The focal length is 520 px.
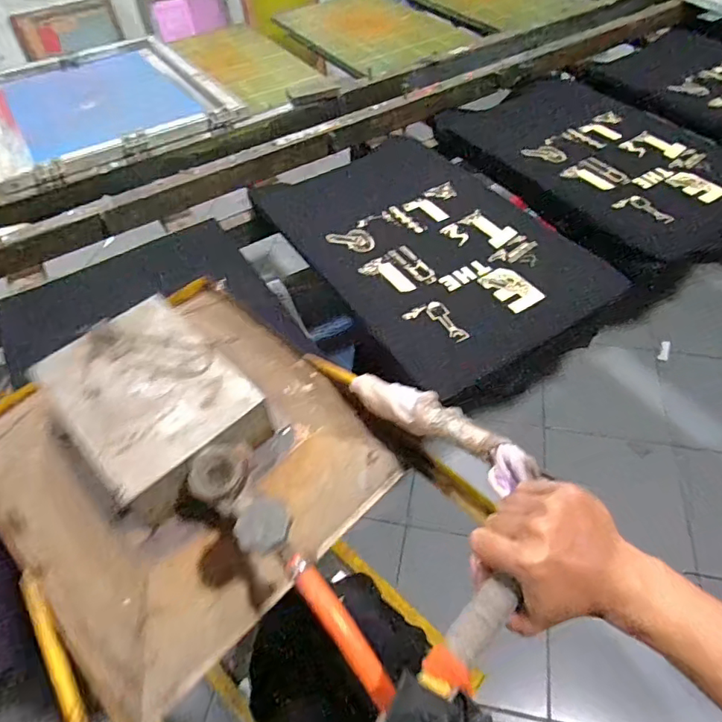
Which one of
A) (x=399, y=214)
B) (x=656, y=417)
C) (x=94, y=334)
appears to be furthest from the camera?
(x=656, y=417)

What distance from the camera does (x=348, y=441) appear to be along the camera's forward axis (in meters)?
0.586

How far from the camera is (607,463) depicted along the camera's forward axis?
1.951m

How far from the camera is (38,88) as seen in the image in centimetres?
138.2

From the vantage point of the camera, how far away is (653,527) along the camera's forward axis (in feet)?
6.404

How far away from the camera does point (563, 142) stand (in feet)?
3.539

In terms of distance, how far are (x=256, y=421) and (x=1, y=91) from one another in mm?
1396

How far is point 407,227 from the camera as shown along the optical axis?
96.2cm

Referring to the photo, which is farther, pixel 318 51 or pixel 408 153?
pixel 318 51

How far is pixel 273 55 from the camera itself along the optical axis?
1.425 m

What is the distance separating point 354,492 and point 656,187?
0.858 metres

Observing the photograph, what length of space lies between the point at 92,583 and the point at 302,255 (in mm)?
589

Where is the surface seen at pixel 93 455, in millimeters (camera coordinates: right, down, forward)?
(-236, 83, 474)

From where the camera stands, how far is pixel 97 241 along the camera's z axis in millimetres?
994

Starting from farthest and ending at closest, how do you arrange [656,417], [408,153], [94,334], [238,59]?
1. [656,417]
2. [238,59]
3. [408,153]
4. [94,334]

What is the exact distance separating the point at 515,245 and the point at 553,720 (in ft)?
3.618

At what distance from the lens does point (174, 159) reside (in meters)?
1.131

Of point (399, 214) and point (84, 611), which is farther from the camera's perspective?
point (399, 214)

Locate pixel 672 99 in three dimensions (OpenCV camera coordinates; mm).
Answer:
(785, -659, 1270)

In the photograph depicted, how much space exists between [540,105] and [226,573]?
3.847 ft

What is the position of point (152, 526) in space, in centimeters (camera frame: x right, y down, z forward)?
(-19.1, 15.2, 49.2)

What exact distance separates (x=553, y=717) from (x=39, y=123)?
1.858m

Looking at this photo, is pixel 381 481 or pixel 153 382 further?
pixel 381 481
